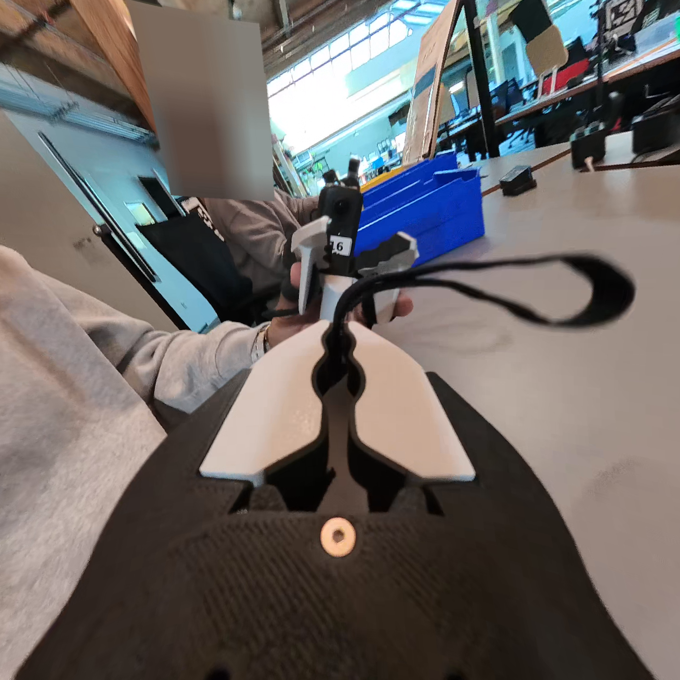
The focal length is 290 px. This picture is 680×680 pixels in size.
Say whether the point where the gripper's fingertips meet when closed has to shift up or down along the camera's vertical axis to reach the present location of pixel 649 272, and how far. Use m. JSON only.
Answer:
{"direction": "up", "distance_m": 0.051}

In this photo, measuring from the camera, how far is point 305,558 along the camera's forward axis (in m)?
0.048

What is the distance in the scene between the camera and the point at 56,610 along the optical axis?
18.3cm

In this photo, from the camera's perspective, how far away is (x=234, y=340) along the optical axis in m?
0.335

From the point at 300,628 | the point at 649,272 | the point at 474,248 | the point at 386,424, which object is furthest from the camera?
the point at 474,248

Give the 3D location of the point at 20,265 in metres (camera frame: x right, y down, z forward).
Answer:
(-0.331, -0.077, 0.295)

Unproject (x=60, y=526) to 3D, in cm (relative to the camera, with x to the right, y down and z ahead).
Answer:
(-21.1, 14.1, 21.5)

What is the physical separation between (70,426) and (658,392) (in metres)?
0.450

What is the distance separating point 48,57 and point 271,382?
204.23 inches

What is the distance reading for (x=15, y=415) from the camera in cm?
23.0

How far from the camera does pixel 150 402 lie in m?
0.368

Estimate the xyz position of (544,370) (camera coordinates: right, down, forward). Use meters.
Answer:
(0.154, 0.023, 0.214)

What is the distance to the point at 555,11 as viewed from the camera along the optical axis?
444.8 centimetres

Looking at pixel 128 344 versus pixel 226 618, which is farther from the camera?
pixel 128 344

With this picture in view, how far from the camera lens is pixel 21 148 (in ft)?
9.623

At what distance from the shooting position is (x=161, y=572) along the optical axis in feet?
0.150

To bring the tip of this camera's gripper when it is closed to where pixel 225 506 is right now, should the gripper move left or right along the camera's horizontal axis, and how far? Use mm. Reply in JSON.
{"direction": "left", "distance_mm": 23}

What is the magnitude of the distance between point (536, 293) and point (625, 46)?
2930mm

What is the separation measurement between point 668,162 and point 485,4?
6.854 metres

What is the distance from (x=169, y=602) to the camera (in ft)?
0.140

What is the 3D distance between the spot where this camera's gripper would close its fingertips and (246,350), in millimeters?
210

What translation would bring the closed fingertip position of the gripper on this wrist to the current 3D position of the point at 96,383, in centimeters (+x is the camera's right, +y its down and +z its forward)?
(-25.8, 5.3, 15.8)

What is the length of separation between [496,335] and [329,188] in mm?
217

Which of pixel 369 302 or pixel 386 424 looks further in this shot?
pixel 369 302

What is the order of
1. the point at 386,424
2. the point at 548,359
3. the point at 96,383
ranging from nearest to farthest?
the point at 386,424, the point at 548,359, the point at 96,383

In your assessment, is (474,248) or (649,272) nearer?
(649,272)

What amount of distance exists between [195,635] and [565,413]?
0.710 ft
